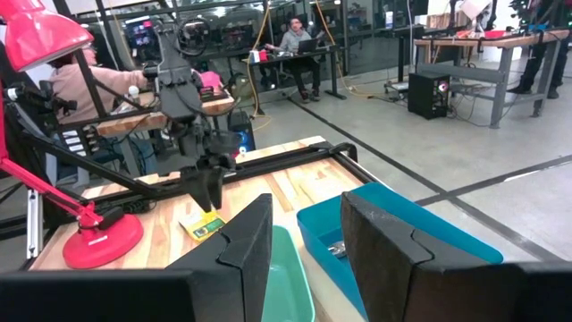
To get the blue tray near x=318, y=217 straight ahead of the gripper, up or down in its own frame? down
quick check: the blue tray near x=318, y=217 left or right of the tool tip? right
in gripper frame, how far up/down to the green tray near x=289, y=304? down by 285 mm
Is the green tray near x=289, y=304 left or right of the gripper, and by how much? left by 4 mm
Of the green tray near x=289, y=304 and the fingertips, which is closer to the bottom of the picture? the green tray near x=289, y=304
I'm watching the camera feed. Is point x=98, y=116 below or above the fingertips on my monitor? above
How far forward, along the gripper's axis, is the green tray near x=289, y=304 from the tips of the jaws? 223 mm
